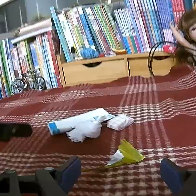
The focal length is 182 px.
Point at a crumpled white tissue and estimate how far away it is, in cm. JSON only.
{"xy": [82, 131], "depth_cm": 28.3}
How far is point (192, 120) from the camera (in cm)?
29.2
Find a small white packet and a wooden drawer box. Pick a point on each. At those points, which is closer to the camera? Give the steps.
Small white packet: at (120, 122), depth ~ 30.2 cm
Wooden drawer box: at (109, 67), depth ~ 63.8 cm
Compare the depths: 30.2 < 63.8
Closer to the camera: small white packet
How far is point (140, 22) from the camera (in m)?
0.587
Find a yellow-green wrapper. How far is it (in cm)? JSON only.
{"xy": [125, 154], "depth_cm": 22.2}
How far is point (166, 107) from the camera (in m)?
0.348
